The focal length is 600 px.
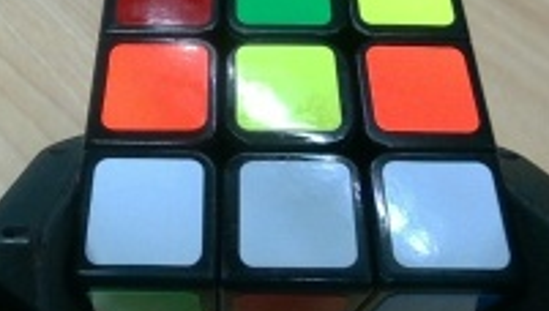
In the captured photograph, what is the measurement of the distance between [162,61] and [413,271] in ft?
0.128

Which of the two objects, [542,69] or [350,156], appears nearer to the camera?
[350,156]

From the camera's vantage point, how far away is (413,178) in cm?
7.1

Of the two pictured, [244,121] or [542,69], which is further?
[542,69]

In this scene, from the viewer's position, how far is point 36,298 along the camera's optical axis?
0.202ft

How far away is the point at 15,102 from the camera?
166 mm

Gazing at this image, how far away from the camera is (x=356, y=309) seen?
73 millimetres

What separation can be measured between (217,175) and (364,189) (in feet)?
0.056

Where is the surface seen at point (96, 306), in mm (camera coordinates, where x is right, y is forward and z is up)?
(-21, 70, -18)

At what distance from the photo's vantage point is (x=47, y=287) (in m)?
0.062

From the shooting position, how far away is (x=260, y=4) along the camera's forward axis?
0.080 m

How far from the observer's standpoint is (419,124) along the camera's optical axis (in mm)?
74

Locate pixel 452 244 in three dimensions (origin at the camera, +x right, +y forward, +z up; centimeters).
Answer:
(2.0, 6.8, -1.0)

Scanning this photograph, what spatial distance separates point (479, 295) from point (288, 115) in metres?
0.030

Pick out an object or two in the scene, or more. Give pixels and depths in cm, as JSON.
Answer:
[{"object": "puzzle cube", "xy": [290, 118], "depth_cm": 7.3}]

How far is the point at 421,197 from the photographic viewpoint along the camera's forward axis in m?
0.070
